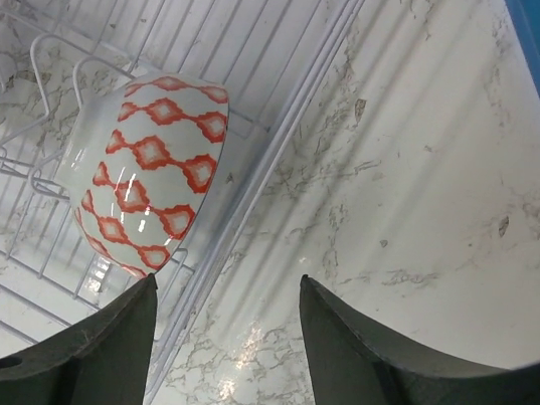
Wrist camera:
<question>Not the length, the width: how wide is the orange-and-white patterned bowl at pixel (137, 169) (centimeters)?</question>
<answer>6.8 centimeters</answer>
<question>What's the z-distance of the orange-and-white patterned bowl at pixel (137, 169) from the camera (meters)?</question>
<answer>0.166 meters</answer>
